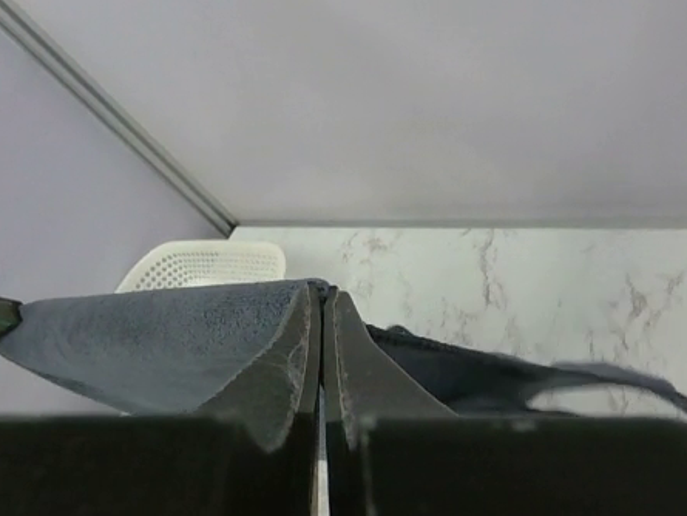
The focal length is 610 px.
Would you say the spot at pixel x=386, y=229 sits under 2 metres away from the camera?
yes
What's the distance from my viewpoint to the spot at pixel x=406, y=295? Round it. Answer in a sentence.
The depth of the spot at pixel x=406, y=295 is 0.71 metres.
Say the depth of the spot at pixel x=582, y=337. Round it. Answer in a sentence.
Looking through the camera, the spot at pixel x=582, y=337 is about 0.56 metres away.
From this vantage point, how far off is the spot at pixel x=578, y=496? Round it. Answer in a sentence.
The spot at pixel x=578, y=496 is at a depth of 0.03 metres.
